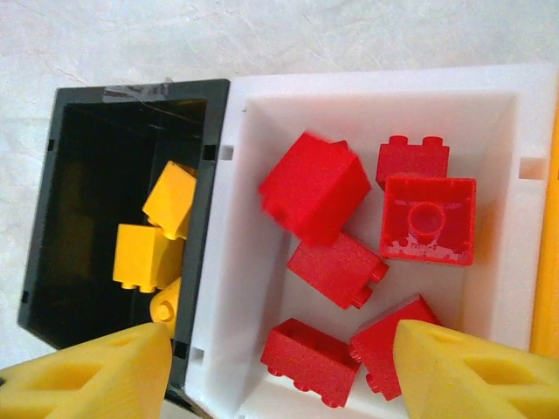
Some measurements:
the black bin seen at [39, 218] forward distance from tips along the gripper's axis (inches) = 4
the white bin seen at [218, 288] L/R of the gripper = left
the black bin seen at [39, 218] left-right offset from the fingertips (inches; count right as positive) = -5
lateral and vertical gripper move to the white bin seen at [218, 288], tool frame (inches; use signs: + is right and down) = -1, 1
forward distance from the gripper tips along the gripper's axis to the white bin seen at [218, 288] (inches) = 2
